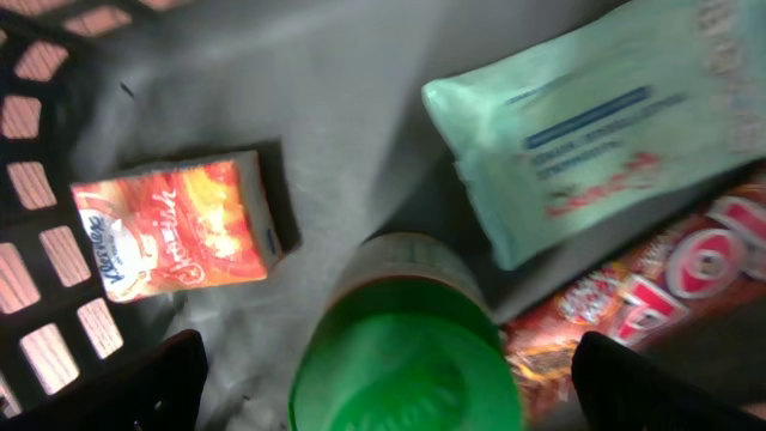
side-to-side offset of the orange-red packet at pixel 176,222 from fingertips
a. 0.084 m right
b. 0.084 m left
b.
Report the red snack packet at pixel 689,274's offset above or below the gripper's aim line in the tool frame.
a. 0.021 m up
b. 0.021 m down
b.
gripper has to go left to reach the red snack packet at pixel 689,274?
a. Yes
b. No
b.
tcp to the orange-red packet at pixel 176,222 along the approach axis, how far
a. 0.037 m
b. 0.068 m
b.
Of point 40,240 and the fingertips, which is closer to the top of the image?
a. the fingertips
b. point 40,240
b.
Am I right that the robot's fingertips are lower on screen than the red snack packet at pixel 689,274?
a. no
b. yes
b.
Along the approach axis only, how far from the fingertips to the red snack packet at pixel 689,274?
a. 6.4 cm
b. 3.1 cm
a.
